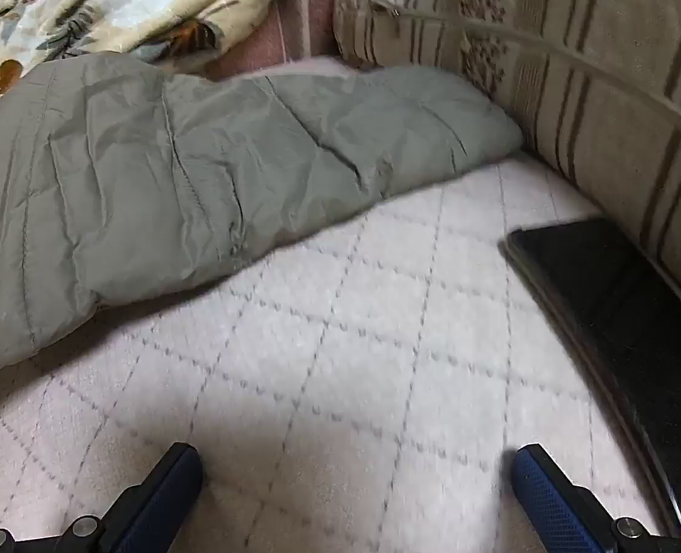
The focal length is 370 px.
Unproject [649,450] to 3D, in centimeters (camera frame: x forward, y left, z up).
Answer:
(8.1, -10.3, -5.2)

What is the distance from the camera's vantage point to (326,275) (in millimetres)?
149

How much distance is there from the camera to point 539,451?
8.4cm

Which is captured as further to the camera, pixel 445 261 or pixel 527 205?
pixel 527 205

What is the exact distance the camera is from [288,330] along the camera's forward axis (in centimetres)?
13.1

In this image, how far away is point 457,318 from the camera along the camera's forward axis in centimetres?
13.3

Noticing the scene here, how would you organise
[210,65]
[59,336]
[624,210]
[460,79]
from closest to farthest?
[59,336], [624,210], [460,79], [210,65]

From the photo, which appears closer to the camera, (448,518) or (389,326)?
(448,518)

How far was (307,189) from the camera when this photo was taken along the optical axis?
15.7 cm

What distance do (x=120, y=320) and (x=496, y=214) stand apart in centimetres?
18.5

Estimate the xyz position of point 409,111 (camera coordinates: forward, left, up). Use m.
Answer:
(0.203, -0.039, 0.099)

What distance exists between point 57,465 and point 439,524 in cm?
13.0

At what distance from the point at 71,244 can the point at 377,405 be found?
121mm

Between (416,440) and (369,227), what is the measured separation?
99 millimetres

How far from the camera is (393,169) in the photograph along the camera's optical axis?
0.561 feet

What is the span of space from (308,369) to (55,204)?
0.116 meters

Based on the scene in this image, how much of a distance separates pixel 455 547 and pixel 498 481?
0.024m

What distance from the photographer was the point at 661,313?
0.118 m

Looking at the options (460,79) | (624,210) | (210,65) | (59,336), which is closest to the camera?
(59,336)

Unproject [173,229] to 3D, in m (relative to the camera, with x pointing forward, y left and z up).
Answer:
(0.130, 0.062, 0.019)

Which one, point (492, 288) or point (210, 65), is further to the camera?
point (210, 65)

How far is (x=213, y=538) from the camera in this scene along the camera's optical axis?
0.263 ft

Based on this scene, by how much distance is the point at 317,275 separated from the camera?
0.488ft
